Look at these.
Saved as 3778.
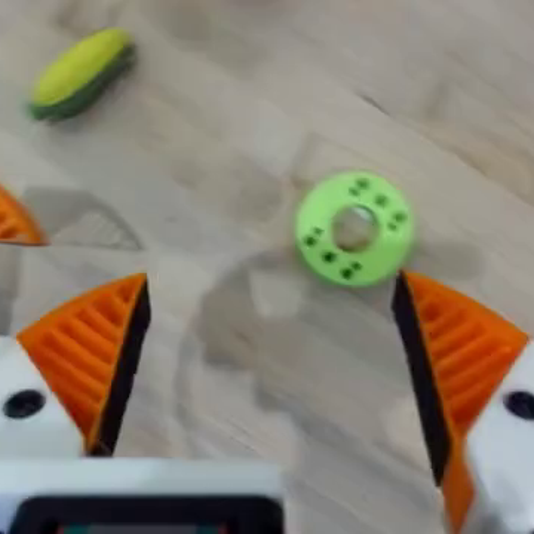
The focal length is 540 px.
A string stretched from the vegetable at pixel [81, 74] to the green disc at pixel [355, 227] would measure 23.8 cm.
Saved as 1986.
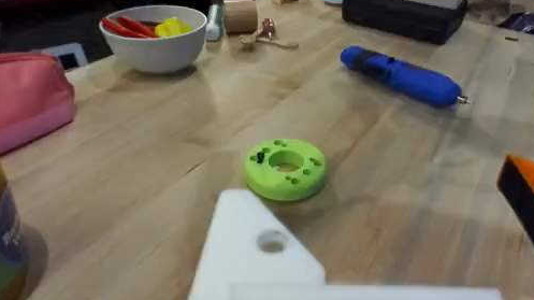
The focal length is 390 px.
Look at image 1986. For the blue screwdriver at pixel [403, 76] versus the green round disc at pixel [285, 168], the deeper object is the blue screwdriver.
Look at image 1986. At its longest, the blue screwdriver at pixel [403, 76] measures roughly 21.2 cm.
